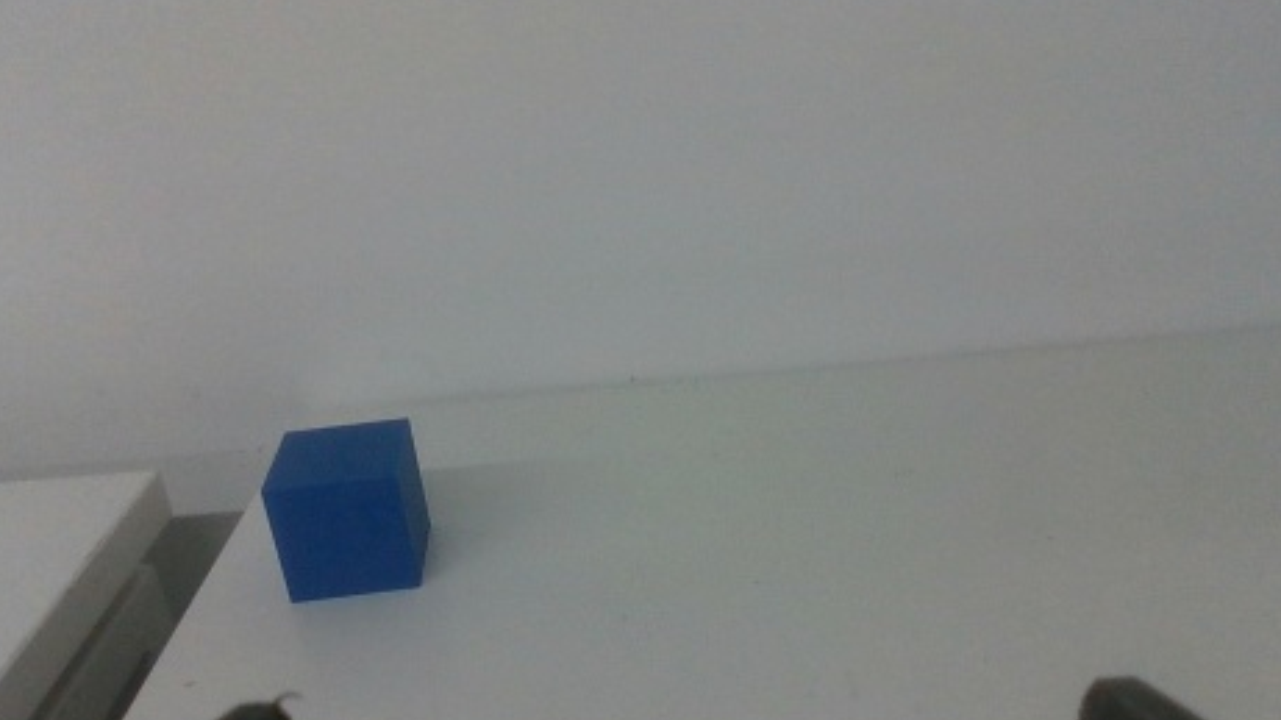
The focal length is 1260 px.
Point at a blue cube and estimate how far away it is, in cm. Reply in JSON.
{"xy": [348, 507], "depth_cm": 46.7}
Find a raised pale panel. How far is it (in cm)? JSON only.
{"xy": [12, 668], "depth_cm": 46.2}
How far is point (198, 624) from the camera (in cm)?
48.6
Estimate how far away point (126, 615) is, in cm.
53.4
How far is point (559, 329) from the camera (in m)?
0.628
